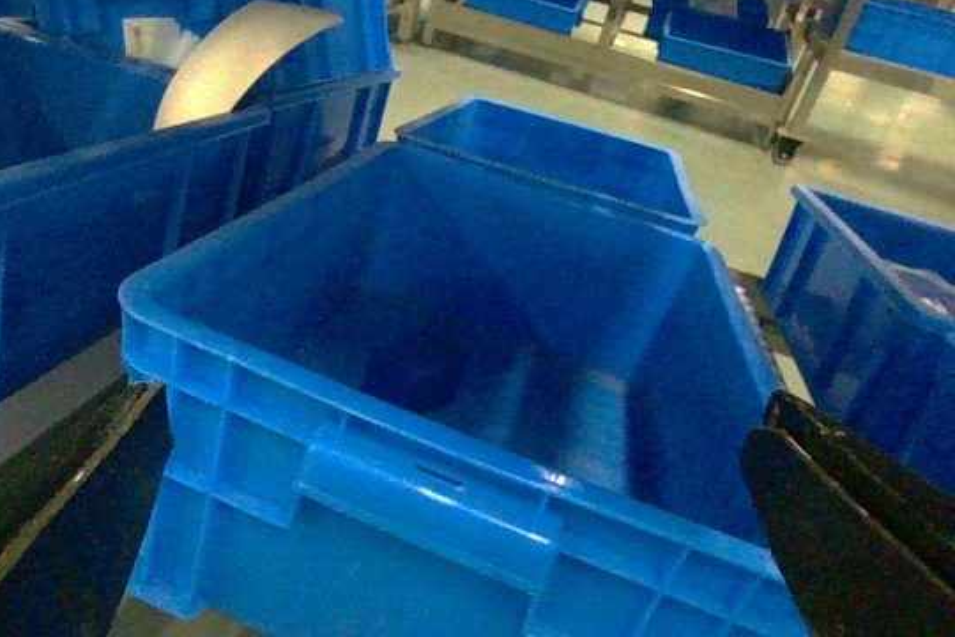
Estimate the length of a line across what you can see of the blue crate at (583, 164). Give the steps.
Physical size ≈ 31.8 cm
Endpoints: (425, 117), (694, 197)
Size in pixels = sqrt((694 - 425)^2 + (197 - 117)^2) = 281 px
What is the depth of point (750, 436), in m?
0.105
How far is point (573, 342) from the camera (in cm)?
68.7
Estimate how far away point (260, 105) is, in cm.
69.0
